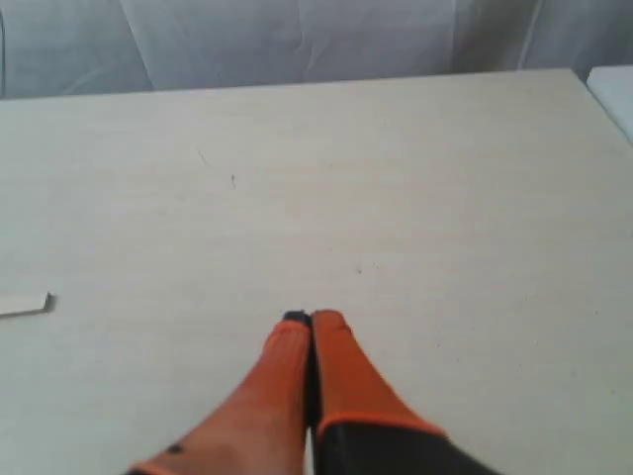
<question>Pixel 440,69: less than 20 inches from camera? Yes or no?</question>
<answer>No.</answer>
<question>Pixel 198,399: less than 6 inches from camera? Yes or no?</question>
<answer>No.</answer>
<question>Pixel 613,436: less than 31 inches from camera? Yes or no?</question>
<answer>Yes.</answer>
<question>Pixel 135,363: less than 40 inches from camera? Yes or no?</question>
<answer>Yes.</answer>
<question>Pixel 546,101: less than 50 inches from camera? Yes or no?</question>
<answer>Yes.</answer>
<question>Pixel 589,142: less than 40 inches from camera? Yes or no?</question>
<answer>Yes.</answer>
